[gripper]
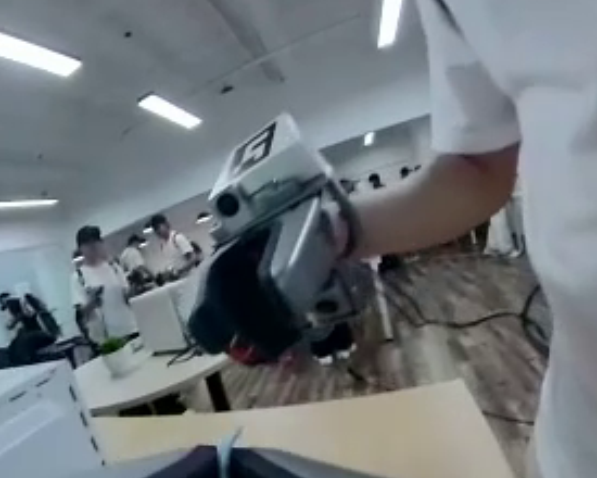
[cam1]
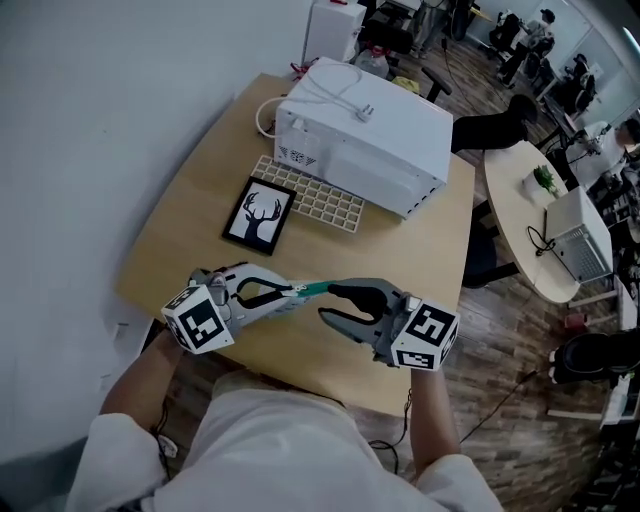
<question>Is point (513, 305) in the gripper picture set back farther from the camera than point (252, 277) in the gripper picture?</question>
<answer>Yep.</answer>
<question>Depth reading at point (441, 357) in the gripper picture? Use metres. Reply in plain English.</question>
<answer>It's roughly 2.32 meters from the lens.</answer>
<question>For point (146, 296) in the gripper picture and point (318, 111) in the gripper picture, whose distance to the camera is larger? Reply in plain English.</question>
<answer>Point (318, 111) in the gripper picture, I'd say.</answer>
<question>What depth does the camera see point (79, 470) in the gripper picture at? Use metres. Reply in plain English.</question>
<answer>The depth is 0.32 meters.</answer>
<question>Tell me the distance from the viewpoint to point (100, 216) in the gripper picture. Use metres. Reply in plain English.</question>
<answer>I'd estimate 5.39 meters.</answer>
